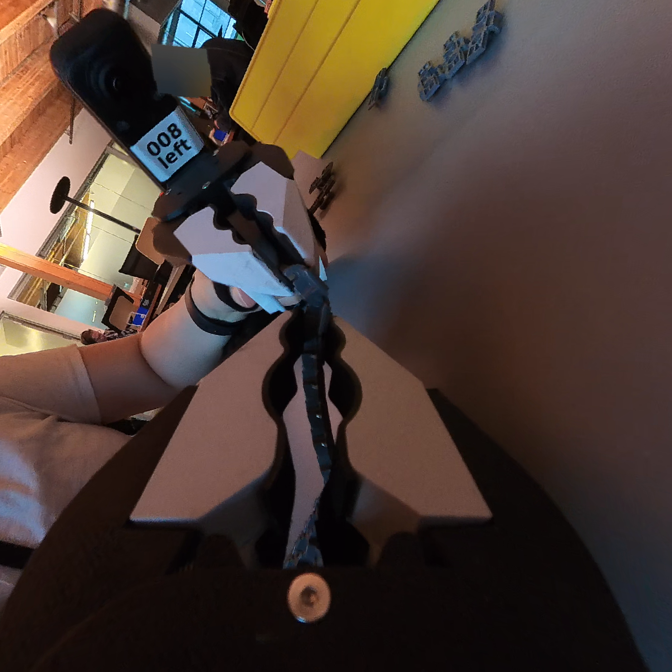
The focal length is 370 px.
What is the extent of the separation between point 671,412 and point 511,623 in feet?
0.222

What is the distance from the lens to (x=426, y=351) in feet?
0.516

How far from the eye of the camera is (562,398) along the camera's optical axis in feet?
0.349

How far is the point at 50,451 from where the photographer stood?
1.069 ft

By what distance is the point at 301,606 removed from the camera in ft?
0.168

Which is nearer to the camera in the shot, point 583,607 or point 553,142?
point 583,607

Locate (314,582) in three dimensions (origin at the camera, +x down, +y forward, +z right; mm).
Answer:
(35, 51, -3)

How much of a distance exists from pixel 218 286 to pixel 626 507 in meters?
0.252

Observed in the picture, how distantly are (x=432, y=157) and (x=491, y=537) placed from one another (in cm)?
20.3

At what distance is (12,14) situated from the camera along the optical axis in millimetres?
3604

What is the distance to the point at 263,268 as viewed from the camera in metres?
0.148

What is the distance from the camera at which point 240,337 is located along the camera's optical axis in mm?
352

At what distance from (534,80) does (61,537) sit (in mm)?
223

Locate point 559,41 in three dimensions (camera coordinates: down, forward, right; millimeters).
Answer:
(-123, 161, 93)

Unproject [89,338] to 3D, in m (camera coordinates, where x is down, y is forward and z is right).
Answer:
(0.021, 3.685, -2.605)

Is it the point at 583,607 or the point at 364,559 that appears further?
the point at 364,559

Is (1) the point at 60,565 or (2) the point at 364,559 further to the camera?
(2) the point at 364,559

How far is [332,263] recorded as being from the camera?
0.275 metres

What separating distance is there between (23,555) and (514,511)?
37.4 centimetres

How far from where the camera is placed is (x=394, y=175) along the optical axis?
243 mm
